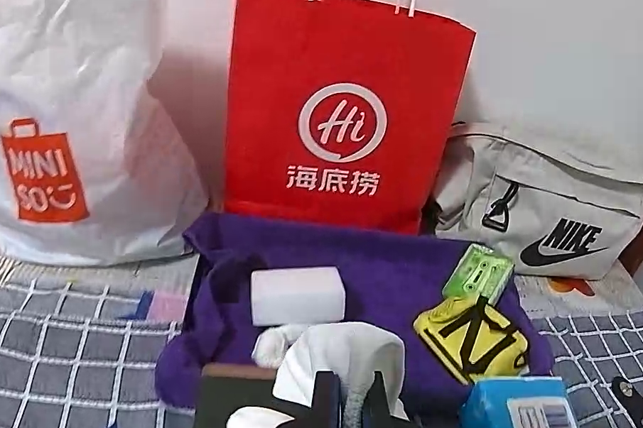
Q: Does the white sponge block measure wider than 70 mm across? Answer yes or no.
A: no
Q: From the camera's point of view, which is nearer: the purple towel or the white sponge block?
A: The white sponge block is closest.
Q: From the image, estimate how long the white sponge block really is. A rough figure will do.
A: I'd say 81 mm.
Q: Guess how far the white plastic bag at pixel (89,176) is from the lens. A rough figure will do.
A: Approximately 314 mm.
